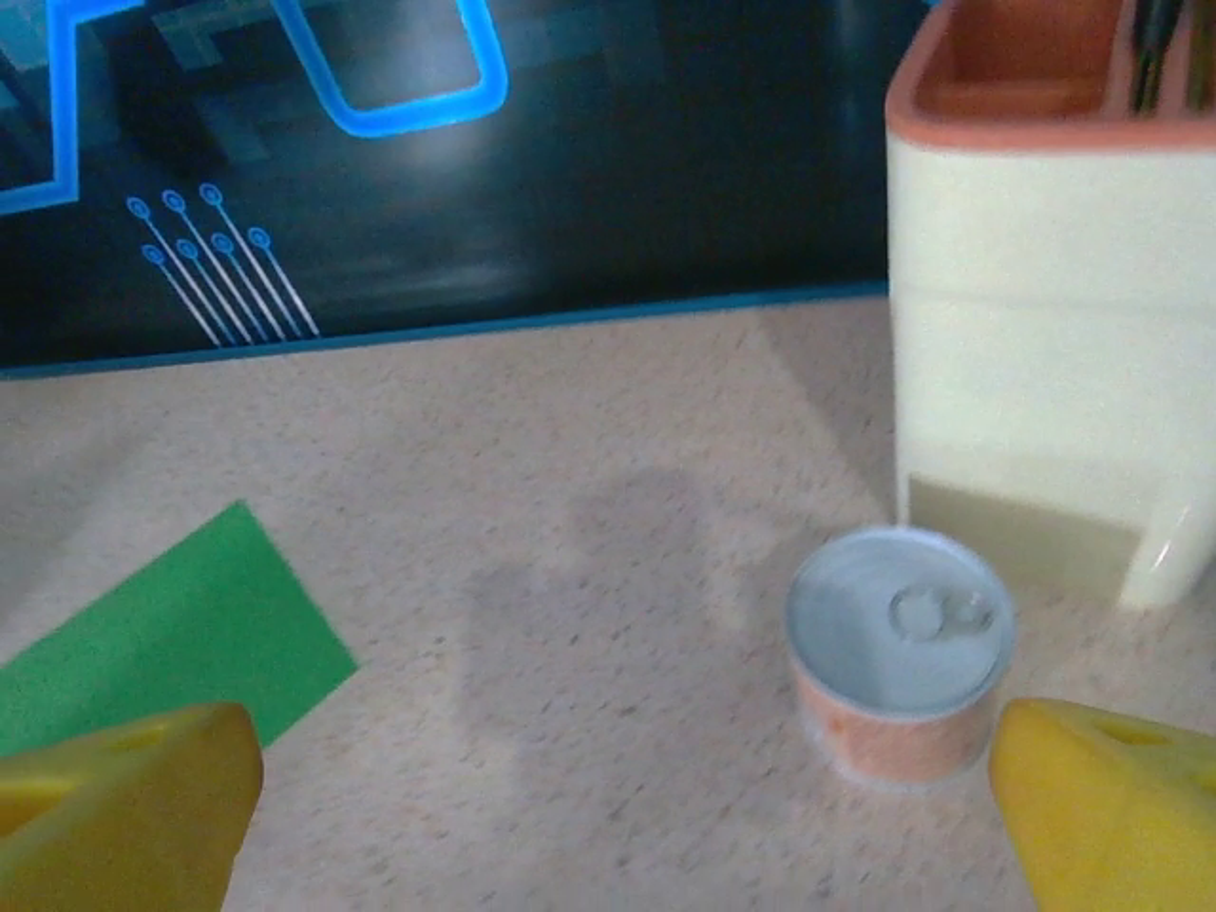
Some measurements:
Prompt: the small round can at <897, 654> how wide
Response: That'd be about 0.070 m.

Prompt: The cream holder at <1026, 344> is how far from the camera?
Response: About 0.221 m.

Prompt: what is distance of the small round can at <897, 654> to the camera
Response: I'd say 0.248 m.

